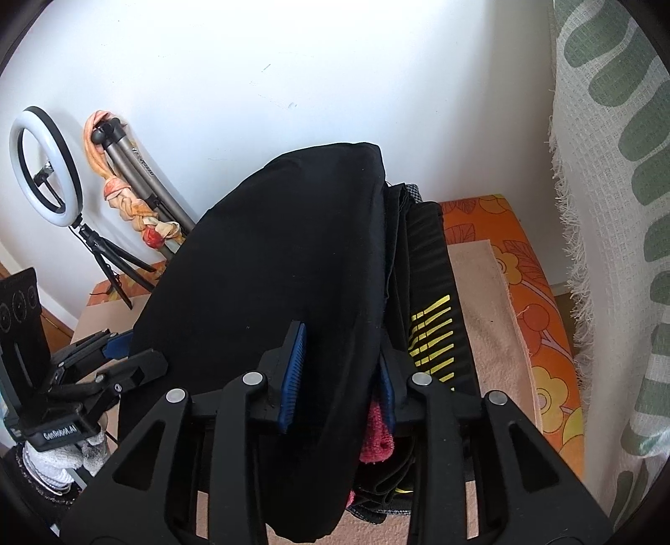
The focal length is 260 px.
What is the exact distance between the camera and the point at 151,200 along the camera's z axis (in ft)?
0.886

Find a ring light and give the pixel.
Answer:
[44, 168]

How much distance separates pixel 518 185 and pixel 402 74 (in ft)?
0.746

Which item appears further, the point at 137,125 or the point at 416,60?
the point at 137,125

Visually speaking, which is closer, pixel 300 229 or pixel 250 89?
pixel 300 229

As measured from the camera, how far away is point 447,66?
0.193 m

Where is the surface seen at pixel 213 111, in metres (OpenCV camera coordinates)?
(-0.152, -0.197, 0.252)

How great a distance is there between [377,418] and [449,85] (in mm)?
304

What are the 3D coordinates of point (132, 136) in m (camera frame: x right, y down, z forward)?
(-0.293, -0.192, 0.249)

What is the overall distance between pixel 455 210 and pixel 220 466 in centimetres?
35.6

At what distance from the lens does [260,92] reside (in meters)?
0.238

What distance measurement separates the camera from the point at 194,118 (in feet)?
0.835

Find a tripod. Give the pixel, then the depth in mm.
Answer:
(147, 185), 259 mm

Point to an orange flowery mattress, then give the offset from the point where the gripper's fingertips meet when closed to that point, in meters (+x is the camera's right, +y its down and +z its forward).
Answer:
(532,294), offset (0.202, -0.013, 0.085)

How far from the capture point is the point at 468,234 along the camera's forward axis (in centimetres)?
28.9

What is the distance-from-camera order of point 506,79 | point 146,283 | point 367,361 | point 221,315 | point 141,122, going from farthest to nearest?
point 146,283 → point 141,122 → point 506,79 → point 221,315 → point 367,361

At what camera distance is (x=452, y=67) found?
7.60 inches

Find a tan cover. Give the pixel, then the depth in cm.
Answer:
(486,310), 22.2 cm

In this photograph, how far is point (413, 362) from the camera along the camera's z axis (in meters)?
0.089

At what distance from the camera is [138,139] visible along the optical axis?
0.829 feet
